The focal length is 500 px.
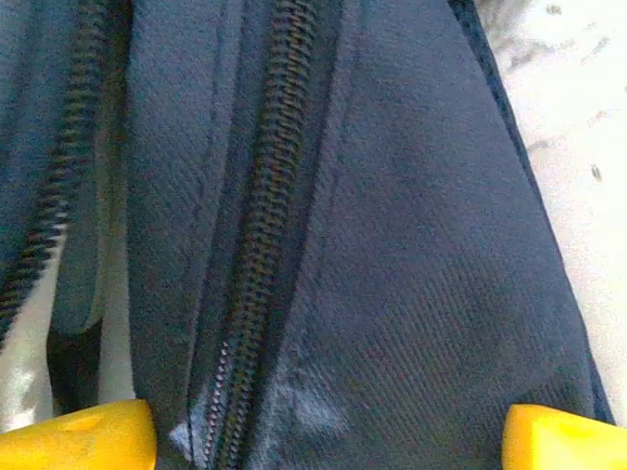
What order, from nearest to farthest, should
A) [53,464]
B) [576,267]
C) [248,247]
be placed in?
1. [53,464]
2. [248,247]
3. [576,267]

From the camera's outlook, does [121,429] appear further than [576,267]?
No

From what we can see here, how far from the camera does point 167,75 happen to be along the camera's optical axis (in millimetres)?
86

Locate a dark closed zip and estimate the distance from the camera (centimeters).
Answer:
[265, 221], 9.0 centimeters

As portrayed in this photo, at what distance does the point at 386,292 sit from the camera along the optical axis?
0.09m

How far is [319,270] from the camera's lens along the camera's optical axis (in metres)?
0.09

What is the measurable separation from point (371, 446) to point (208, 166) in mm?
61

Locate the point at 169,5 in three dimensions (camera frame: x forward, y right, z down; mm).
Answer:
(87, -25, -40)

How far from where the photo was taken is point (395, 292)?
0.09 meters

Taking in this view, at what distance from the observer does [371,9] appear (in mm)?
92

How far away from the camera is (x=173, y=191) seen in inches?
3.45

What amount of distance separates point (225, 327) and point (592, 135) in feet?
0.30

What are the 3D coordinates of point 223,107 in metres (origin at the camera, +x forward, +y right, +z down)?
(0.087, -0.016, -0.022)

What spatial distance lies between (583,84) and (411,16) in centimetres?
4.8

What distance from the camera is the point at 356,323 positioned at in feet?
0.30

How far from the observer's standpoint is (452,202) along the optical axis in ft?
0.31

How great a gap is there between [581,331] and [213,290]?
77 millimetres

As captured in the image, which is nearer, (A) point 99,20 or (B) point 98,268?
(A) point 99,20
